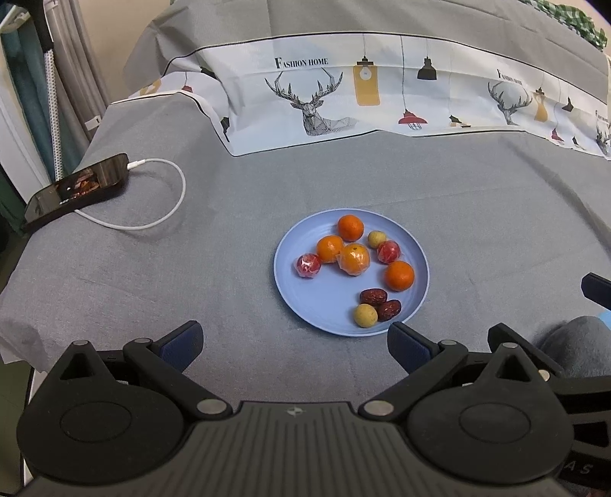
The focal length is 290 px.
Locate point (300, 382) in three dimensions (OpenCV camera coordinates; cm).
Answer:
(0.3, 13.6, 28.5)

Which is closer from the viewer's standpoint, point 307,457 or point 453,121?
point 307,457

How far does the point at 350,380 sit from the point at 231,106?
0.596 m

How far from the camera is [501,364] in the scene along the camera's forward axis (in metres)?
0.071

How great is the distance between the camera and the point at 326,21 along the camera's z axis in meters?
0.497

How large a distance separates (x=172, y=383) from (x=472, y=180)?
1.936ft

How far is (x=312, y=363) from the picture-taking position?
0.975 feet

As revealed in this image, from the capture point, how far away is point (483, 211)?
1.392ft

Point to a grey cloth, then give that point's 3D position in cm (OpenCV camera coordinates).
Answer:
(152, 275), at (-14.8, 2.1, 26.4)

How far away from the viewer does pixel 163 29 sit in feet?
1.569

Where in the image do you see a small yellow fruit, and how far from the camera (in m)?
(376,239), 0.377 m

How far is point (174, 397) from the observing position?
62mm

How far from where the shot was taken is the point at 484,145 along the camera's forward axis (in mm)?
546

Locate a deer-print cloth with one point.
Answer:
(382,99)

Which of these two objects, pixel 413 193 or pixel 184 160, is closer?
pixel 184 160

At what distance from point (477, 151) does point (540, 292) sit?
374mm

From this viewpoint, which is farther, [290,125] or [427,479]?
[290,125]

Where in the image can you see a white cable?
(184, 185)

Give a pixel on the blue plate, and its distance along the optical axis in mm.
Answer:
(305, 302), 342 mm

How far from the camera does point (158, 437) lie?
1.78 inches

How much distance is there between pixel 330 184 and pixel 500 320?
13.82 inches

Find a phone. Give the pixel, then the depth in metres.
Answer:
(76, 191), 0.249 metres

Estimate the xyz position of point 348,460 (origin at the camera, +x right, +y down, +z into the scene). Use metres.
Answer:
(0.010, 0.039, 0.044)
